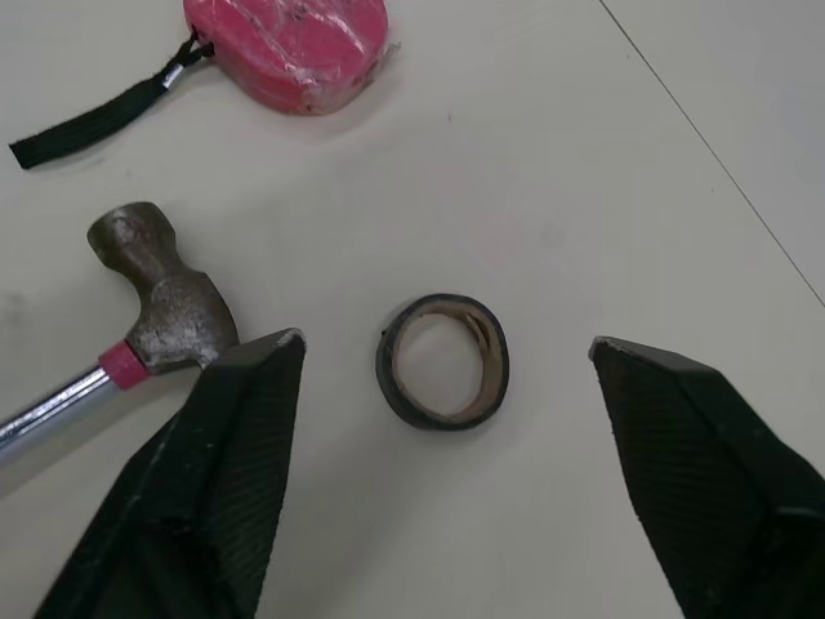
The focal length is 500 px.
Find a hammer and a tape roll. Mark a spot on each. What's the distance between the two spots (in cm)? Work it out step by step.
Hammer: pixel (155, 317), depth ≈ 13.0 cm
Tape roll: pixel (489, 361), depth ≈ 16.2 cm
Difference in the image plane ≈ 9.3 cm
Depth difference = 16.2 - 13.0 = 3.2 cm
Straight-line distance = √(difference in the image plane² + depth difference²) = √(9.3² + 3.2²) = 9.8 cm
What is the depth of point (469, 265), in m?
0.170
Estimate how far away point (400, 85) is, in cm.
17.9
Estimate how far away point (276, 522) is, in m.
0.081
